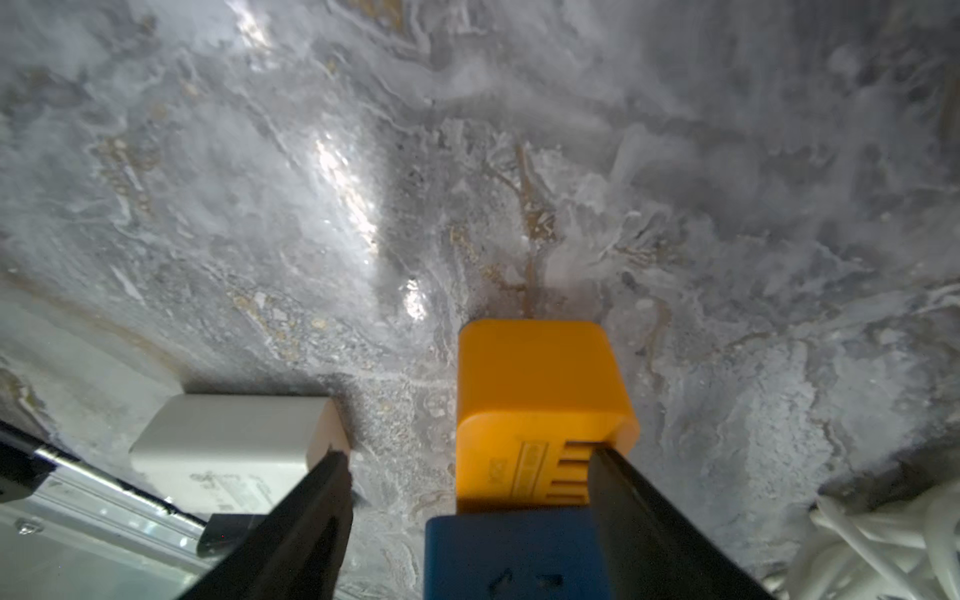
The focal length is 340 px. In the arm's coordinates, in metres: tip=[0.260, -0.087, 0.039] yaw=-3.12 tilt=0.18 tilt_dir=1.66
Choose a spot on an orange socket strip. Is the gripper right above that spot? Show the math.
Orange socket strip: pixel (541, 392)
Spot straight below the gripper: (473, 473)
Gap right in the picture ≈ 0.018 m
Gap up in the picture ≈ 0.028 m
Picture right, in the arm's axes = (cos(yaw), sin(yaw)) = (cos(-3.12), sin(-3.12)) = (-1.000, -0.022)
Picture up, in the arm's axes = (-sin(yaw), cos(yaw)) = (0.022, -1.000)
Move = gap right × picture right + gap up × picture up = 0.018 × (-1.000, -0.022) + 0.028 × (0.022, -1.000) = (-0.017, -0.028) m
Goal = tip + move = (0.260, -0.087) + (-0.017, -0.028) = (0.243, -0.115) m
Length of the move = √((-0.017)² + (-0.028)²) = 0.033 m
Lined up (within 0.02 m)? 0.033 ≥ 0.02, so no
